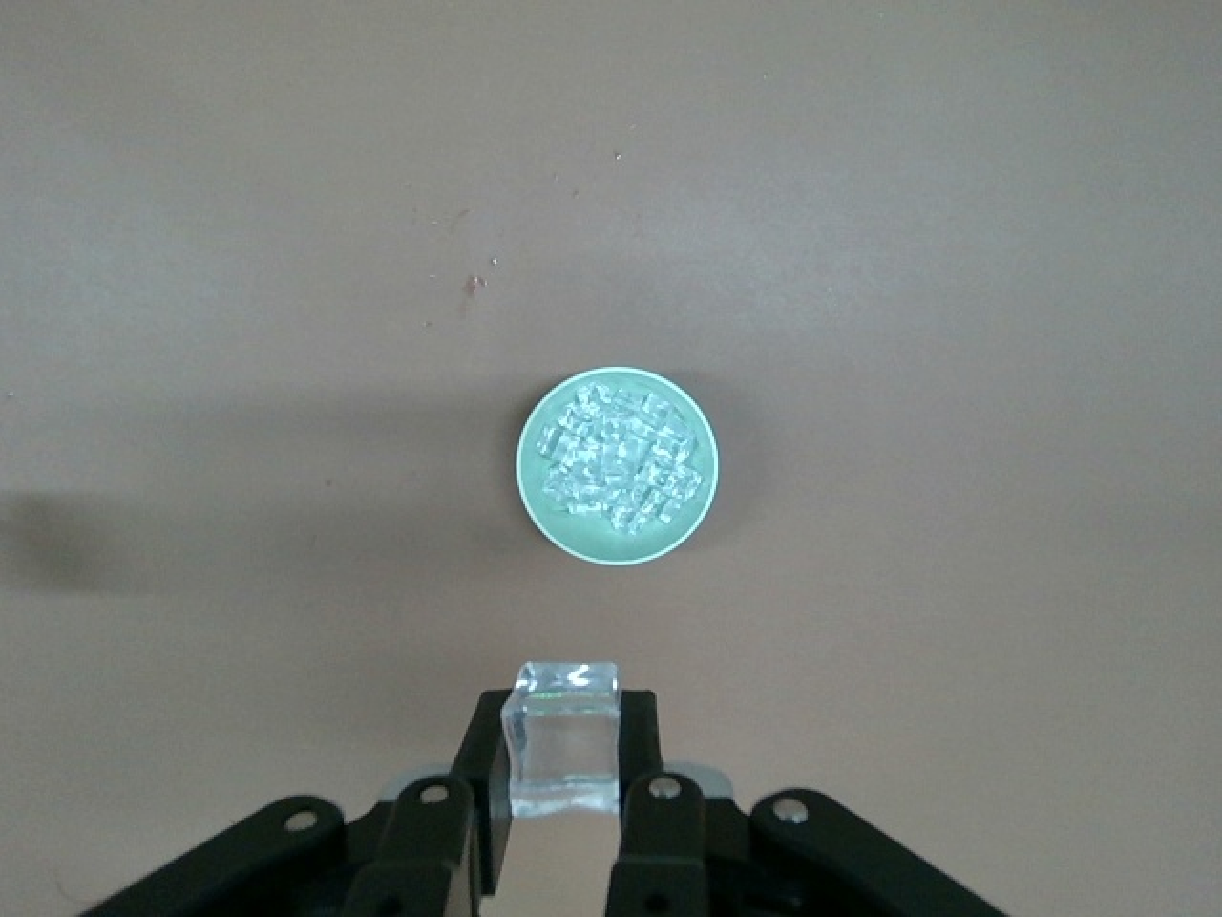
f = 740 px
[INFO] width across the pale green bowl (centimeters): 13.3
